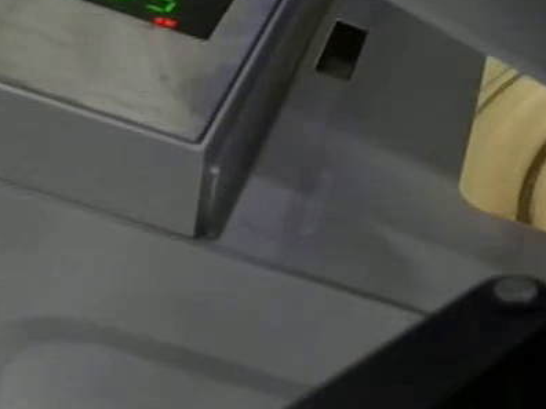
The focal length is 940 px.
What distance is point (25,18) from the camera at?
20.3 cm
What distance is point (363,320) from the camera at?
20.4 cm
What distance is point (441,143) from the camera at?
24.0 cm
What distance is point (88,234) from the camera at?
21.0 cm
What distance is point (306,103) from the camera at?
24.0 cm
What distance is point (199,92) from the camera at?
19.6 cm
